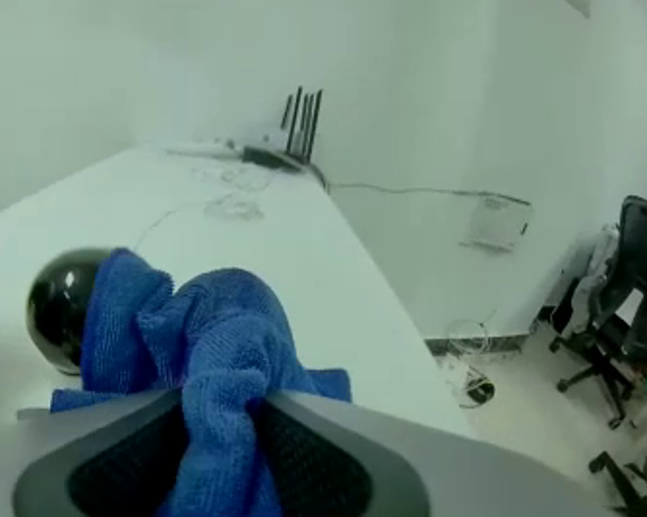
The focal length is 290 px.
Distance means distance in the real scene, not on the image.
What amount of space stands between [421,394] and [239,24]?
1.037 metres

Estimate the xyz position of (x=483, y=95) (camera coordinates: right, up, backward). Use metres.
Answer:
(0.543, 0.504, -0.884)

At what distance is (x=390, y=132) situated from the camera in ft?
3.126

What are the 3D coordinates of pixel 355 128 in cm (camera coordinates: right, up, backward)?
(11.8, 41.5, -93.1)

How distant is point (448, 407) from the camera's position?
227 mm

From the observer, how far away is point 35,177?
75.6cm

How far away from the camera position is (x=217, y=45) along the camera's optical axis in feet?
2.506

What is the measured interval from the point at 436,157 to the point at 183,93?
861mm

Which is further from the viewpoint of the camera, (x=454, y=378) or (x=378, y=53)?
(x=454, y=378)

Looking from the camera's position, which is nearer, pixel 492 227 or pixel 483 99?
pixel 483 99

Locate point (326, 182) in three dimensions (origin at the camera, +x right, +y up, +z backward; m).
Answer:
(0.015, 0.245, -0.957)

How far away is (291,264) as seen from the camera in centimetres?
36.6

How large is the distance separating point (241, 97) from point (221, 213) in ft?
2.078

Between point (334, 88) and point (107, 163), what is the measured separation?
2.440 feet

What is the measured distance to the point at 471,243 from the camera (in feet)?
3.749

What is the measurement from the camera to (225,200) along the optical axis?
1.627ft

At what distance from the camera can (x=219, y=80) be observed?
821 millimetres

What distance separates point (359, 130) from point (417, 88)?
26.2cm

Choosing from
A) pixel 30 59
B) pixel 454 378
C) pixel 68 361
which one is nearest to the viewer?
pixel 68 361

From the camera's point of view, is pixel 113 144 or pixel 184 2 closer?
pixel 184 2

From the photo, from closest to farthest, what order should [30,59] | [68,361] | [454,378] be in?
1. [68,361]
2. [30,59]
3. [454,378]

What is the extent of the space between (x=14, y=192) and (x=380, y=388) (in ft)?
4.679

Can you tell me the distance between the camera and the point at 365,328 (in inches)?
11.50
